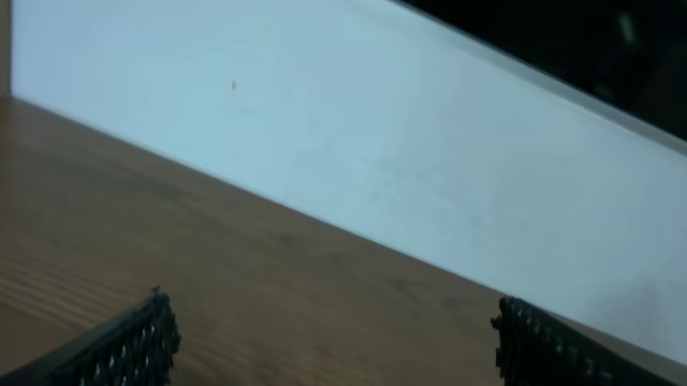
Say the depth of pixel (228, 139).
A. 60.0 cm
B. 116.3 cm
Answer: A.
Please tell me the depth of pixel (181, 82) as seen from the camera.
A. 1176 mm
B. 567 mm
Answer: B.
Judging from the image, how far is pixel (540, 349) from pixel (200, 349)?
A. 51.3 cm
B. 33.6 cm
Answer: B.
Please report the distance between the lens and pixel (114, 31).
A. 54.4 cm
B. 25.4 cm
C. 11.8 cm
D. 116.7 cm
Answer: A.
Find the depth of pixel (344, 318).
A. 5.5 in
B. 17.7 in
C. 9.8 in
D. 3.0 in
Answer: B.
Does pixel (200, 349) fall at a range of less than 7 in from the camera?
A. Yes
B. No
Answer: B.
